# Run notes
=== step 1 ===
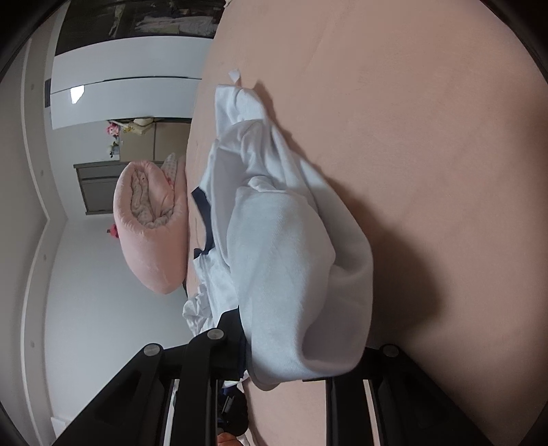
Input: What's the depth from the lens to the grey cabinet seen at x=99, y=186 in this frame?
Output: About 224 cm
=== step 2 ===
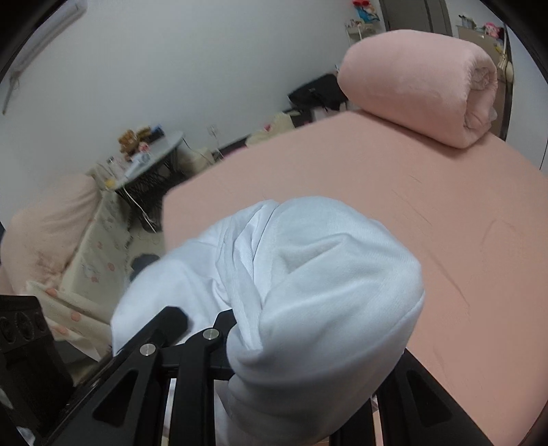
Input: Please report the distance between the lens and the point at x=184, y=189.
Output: About 67 cm
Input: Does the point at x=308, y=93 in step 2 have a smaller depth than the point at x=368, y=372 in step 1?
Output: No
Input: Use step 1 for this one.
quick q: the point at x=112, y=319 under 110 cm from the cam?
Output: No
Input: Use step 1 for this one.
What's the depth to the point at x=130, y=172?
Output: About 106 cm
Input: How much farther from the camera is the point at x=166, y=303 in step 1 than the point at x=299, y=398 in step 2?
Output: 203 cm
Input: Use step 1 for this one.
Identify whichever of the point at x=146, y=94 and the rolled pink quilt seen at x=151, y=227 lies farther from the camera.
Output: The point at x=146, y=94
